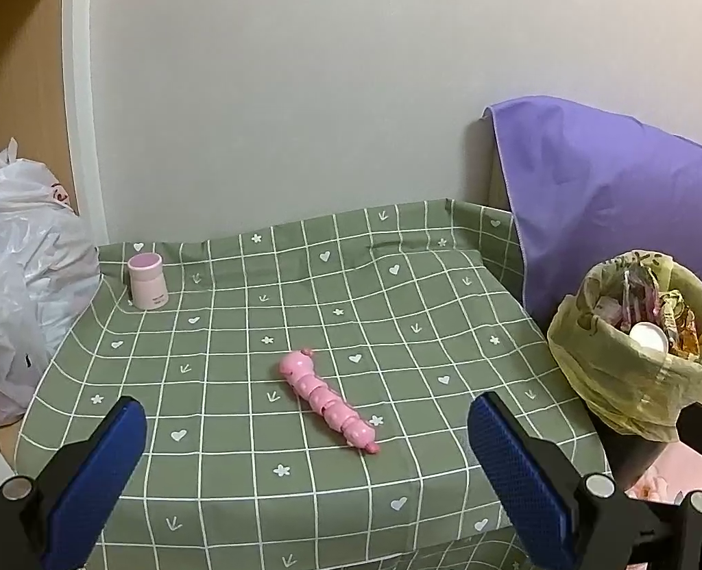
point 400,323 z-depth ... 0.557 metres.
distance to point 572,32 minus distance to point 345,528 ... 0.237 metres.
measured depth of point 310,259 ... 0.611 metres.
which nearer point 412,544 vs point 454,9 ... Point 412,544.
